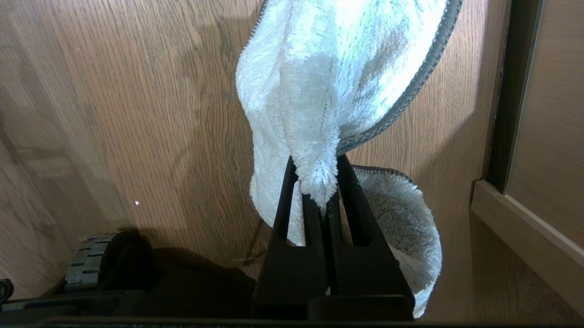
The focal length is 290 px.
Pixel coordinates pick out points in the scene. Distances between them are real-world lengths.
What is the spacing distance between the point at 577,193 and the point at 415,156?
0.201 meters

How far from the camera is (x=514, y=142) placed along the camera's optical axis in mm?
409

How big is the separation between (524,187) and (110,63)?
1.999 ft

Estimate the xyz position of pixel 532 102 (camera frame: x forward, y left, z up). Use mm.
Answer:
(368, -309, 75)

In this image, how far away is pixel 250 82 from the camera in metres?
0.179

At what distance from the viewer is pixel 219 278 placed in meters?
0.547

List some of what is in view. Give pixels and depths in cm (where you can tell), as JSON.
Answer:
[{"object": "cloth", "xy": [337, 68]}, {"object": "wood panel", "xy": [543, 114], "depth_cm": 35.3}]

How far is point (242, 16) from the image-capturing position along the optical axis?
39.6 centimetres

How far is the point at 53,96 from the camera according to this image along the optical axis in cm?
43.4

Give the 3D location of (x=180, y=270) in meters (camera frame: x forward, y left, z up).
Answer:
(0.502, 0.191, -0.190)

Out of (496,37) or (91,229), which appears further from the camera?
(91,229)

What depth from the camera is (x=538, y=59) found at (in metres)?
0.352

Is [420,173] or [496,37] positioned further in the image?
[420,173]

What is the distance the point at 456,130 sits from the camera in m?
0.460

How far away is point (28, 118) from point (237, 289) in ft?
1.437

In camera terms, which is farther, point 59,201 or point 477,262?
point 477,262

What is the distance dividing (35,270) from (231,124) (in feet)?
1.645

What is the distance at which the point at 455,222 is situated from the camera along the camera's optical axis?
20.70 inches
